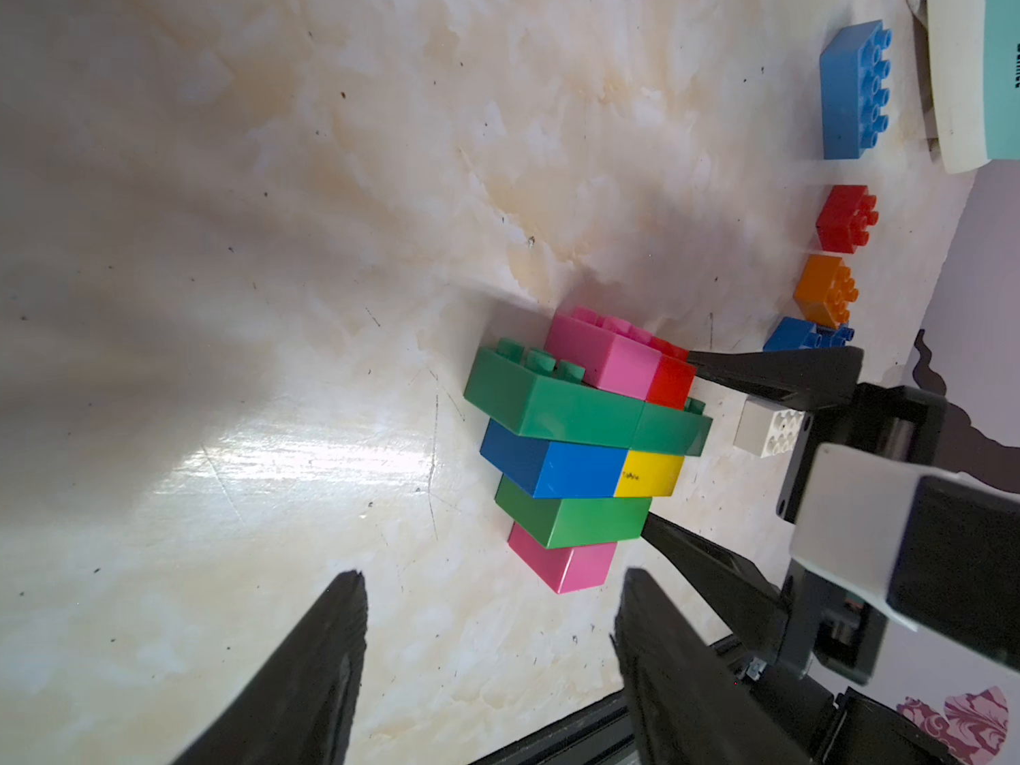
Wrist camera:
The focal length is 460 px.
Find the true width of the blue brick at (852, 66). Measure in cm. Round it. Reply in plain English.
Best guess: 4 cm.
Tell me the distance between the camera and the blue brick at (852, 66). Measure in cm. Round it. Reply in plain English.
Roughly 25 cm.
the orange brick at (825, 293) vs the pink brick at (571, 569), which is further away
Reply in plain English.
The orange brick is more distant.
